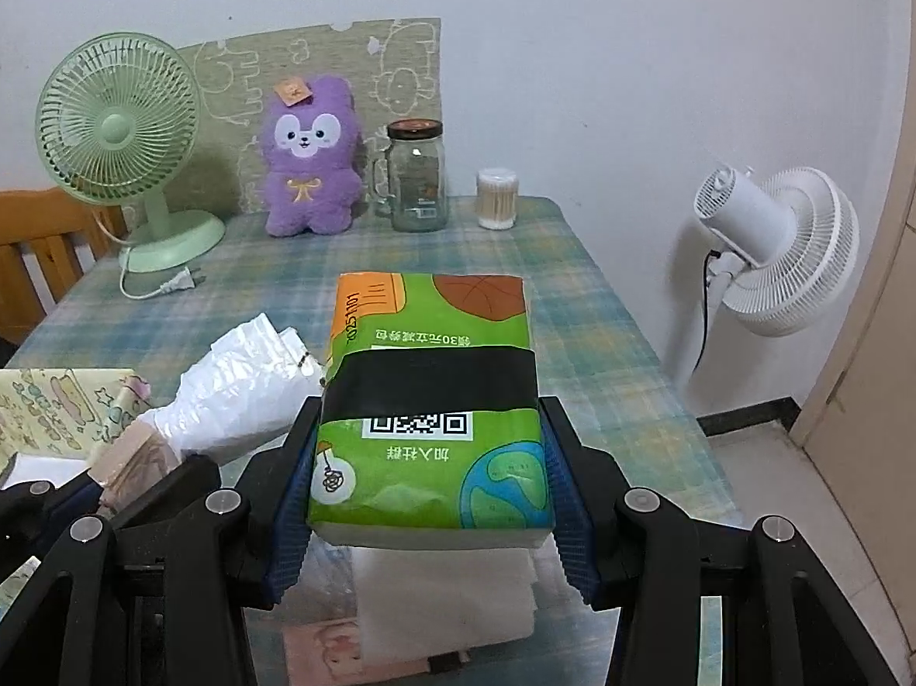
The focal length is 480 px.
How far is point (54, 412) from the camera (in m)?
0.261
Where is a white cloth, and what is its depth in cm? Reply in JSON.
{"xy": [419, 602], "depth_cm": 19.3}
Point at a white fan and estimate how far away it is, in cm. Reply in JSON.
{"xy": [790, 228], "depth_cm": 56.7}
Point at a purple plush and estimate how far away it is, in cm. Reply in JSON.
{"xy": [312, 186], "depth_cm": 60.5}
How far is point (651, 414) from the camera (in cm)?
34.0
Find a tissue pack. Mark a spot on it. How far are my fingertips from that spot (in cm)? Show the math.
Where the fingertips would meet: at (435, 420), depth ≈ 12.9 cm
Tissue pack: at (428, 449), depth ≈ 9.5 cm
Ahead = object depth − fingertip depth = 9.5 − 12.9 = -3.4 cm
Right of the fingertips ≈ -0.2 cm
Down from the fingertips ≈ -0.3 cm
Total distance = √(ahead² + right² + down²) = √((-3.4)² + (-0.2)² + (-0.3)²) = 3.4 cm
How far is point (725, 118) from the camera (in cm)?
68.2
